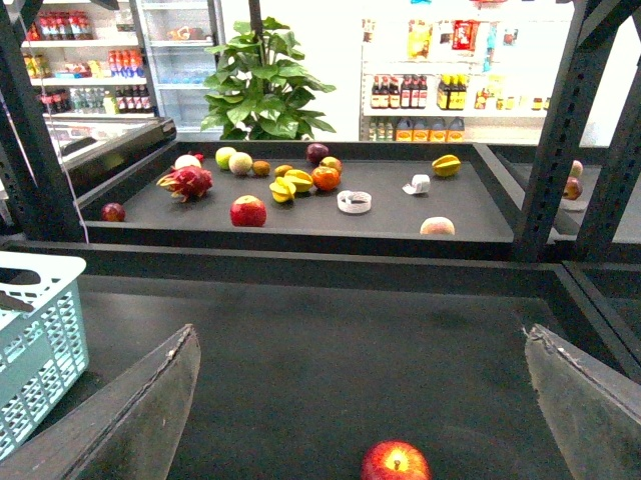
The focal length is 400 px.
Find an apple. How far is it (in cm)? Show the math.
Position in the image: (397, 462)
Edges: (363, 460), (426, 460)
Size in pixels = 426 - 363 = 63 px
Actual size ≈ 7.1 cm
Distance = focal length * actual size / size in pixels = 400 * 7.1 / 63 = 45.1 cm
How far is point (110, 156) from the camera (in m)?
1.277
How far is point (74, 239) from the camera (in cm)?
92.4
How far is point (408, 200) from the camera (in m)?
1.179
